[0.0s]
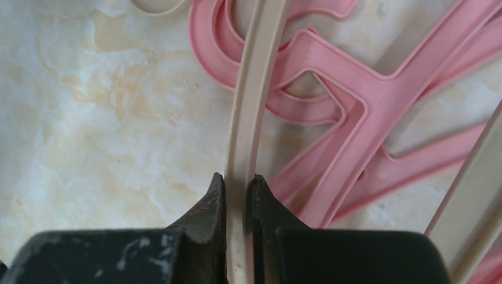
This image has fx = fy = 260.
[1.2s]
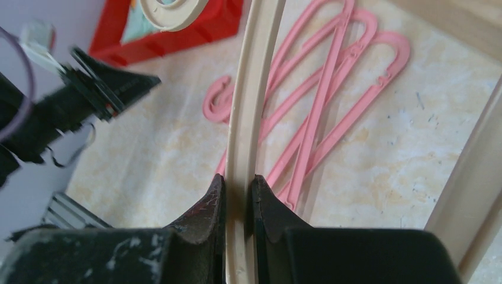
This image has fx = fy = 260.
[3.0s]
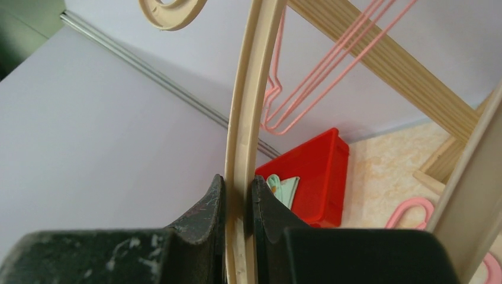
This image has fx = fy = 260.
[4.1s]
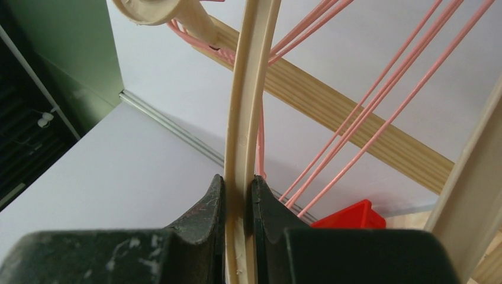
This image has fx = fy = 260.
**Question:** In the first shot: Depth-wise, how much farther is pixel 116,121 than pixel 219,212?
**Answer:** 3.9 in

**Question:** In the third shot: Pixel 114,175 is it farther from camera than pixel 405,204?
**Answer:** yep

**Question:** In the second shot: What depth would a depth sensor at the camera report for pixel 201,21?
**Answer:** 17.9 in

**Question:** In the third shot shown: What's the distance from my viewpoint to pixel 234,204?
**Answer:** 3.8 in

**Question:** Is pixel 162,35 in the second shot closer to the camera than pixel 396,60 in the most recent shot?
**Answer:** nope

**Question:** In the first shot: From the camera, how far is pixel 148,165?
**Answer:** 7.4 in

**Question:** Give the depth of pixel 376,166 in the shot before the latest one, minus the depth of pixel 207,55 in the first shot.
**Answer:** 18.9 in

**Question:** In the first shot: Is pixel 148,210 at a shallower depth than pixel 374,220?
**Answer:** nope

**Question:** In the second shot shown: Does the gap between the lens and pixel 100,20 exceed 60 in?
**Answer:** nope

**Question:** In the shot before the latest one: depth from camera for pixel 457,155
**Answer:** 17.8 in

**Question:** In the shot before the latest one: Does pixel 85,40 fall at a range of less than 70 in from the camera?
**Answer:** yep

